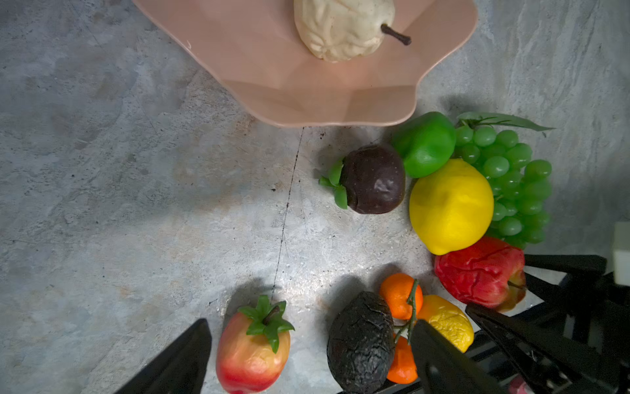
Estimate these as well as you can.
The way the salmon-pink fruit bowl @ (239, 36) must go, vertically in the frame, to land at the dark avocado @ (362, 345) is down.
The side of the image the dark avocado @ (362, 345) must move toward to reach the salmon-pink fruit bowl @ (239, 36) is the left.
